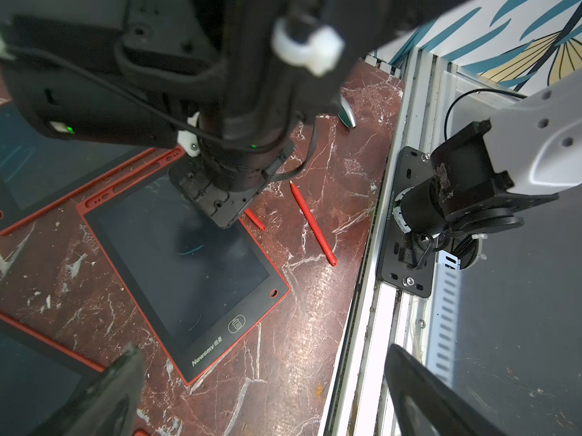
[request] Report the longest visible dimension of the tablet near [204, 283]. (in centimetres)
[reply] It's 22.6 centimetres long.
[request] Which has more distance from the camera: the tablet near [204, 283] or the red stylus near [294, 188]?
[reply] I think the red stylus.
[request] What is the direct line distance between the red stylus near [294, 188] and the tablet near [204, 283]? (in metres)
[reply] They're about 0.161 metres apart.
